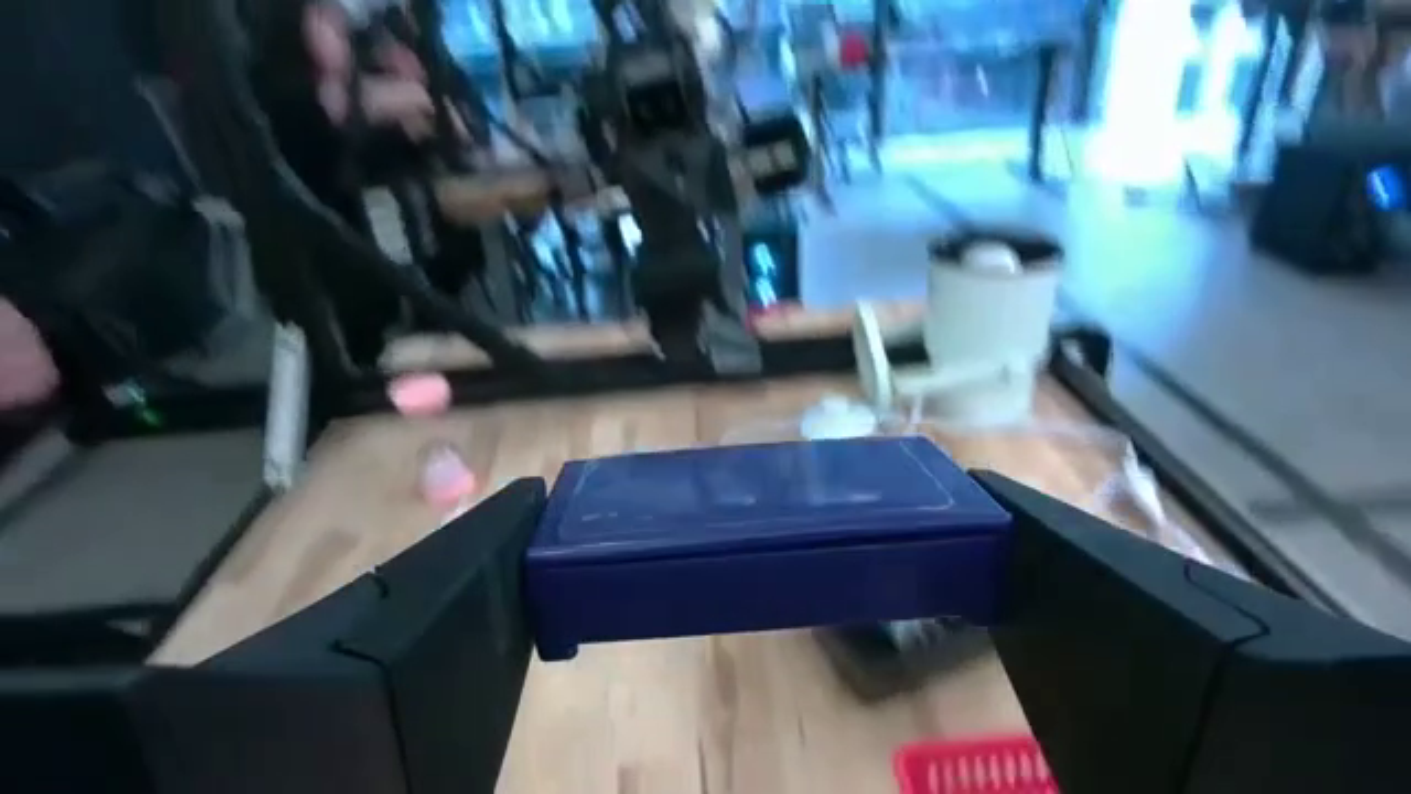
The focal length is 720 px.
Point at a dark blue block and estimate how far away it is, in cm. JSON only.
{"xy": [772, 541], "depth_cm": 8.9}
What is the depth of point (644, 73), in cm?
49.6
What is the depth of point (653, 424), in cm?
68.0
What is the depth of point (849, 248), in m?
3.435
